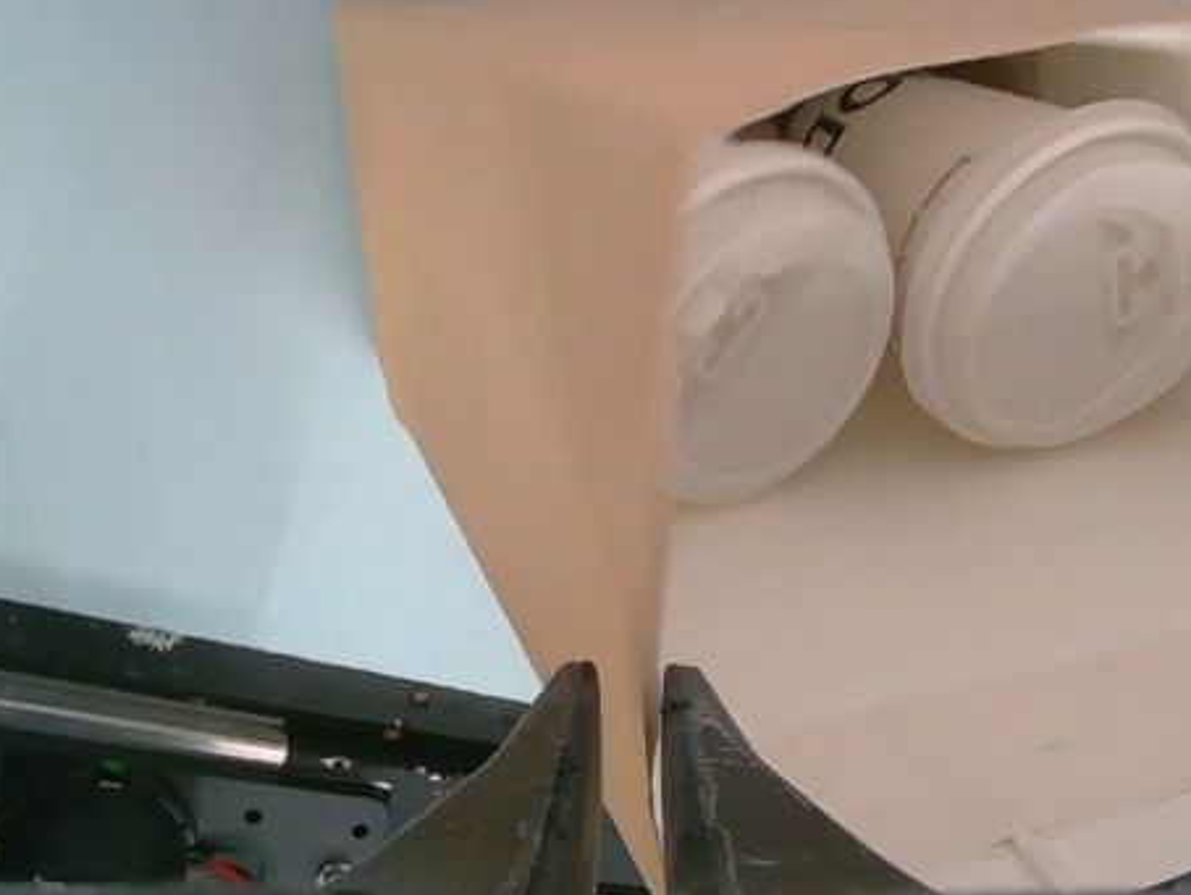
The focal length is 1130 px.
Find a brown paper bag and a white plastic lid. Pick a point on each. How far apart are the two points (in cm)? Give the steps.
Brown paper bag: pixel (1147, 639), depth ~ 25.9 cm
White plastic lid: pixel (785, 308), depth ~ 25.8 cm
Offset in the image plane ~ 11.3 cm
Depth offset = 25.9 - 25.8 = 0.1 cm
Distance = sqrt(offset in the image plane**2 + depth offset**2) = sqrt(11.3**2 + 0.1**2) = 11.3 cm
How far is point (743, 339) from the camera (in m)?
0.258
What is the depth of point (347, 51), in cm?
32.4
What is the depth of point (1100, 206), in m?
0.265
